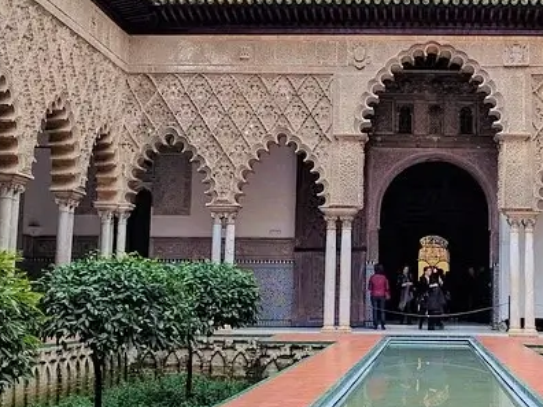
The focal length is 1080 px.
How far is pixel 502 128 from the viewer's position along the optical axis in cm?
1403

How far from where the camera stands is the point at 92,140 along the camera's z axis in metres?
13.6

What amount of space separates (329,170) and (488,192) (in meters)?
2.99

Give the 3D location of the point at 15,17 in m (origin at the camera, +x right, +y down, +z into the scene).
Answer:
(-2.52, -1.86, 11.06)

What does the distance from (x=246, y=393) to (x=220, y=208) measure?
773 centimetres

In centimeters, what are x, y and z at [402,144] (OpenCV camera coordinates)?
(198, -89, 1630)

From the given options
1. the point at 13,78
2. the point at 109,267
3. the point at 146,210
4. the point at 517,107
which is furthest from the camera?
the point at 146,210

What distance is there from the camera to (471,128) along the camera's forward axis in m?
16.2

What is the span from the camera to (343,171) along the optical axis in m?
14.3

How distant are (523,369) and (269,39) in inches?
282

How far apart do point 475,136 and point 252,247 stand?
148 inches

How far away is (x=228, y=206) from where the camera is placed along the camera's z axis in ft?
48.0

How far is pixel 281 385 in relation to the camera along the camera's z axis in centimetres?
738

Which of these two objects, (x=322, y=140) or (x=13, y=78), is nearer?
(x=13, y=78)

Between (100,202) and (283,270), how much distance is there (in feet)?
10.4

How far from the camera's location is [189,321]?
344 inches

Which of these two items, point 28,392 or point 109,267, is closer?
point 109,267

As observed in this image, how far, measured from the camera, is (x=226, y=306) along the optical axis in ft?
37.1

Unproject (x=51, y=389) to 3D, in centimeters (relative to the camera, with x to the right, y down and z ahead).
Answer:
(-189, 161, 999)

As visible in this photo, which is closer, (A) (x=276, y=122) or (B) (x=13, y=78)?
(B) (x=13, y=78)

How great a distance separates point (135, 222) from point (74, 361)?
6.55 metres

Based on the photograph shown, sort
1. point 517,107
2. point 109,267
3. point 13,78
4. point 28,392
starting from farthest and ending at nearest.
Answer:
1. point 517,107
2. point 13,78
3. point 28,392
4. point 109,267

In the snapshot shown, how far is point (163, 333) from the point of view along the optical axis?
7868 millimetres
